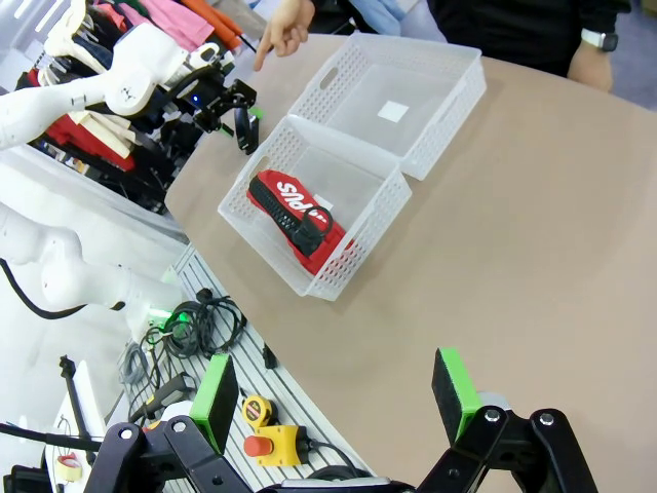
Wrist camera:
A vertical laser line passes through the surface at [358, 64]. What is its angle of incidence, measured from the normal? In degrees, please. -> 82 degrees
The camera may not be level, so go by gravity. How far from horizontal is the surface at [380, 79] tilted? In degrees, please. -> 1 degree
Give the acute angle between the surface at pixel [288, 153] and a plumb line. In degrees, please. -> 10 degrees
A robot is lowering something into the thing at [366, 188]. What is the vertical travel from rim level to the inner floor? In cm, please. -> 7.3 cm
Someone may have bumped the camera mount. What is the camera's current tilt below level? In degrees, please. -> 49 degrees
